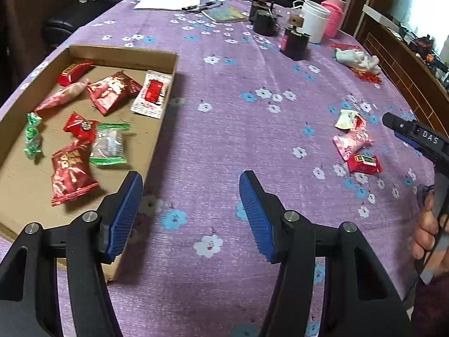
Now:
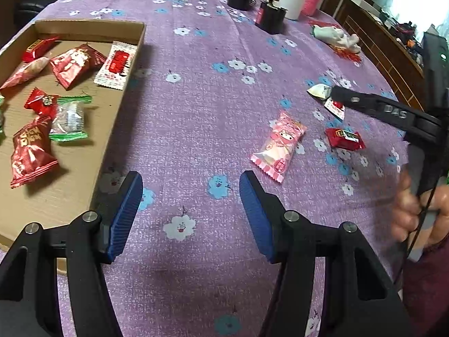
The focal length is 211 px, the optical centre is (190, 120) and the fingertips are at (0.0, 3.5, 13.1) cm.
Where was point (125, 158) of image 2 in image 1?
[161, 182]
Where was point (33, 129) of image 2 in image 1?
[74, 152]
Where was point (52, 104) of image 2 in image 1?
[91, 128]
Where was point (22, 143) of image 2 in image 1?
[63, 165]
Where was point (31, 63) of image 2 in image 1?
[69, 88]
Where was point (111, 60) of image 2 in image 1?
[147, 89]
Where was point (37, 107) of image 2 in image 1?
[76, 131]
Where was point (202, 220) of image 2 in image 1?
[229, 240]
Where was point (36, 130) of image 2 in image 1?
[76, 153]
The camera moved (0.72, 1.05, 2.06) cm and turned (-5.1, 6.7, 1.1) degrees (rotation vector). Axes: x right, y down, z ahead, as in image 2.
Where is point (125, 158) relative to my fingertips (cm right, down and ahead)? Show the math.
Match in image 1: (161, 182)
Lens distortion: too large to triangulate
Depth ≈ 18.6 cm
Right of the camera ≈ -6.0 cm
Down from the camera ≈ 3.4 cm
From the fingertips = (right, down, depth) - fingertips = (-6.0, 3.4, 18.6) - (0.0, 3.5, 13.1) = (-6.0, -0.1, 5.5) cm
Is that point where the fingertips would close? no
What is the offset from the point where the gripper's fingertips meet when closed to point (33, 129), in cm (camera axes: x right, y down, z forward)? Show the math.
Match in image 1: (74, 152)
Lens distortion: too large to triangulate
Depth ≈ 15.8 cm
Right of the camera ≈ -14.8 cm
Down from the camera ≈ 0.8 cm
From the fingertips = (right, down, depth) - fingertips = (-14.8, 0.8, 15.8) - (0.0, 3.5, 13.1) = (-14.8, -2.7, 2.7) cm
Is that point where the fingertips would close? no
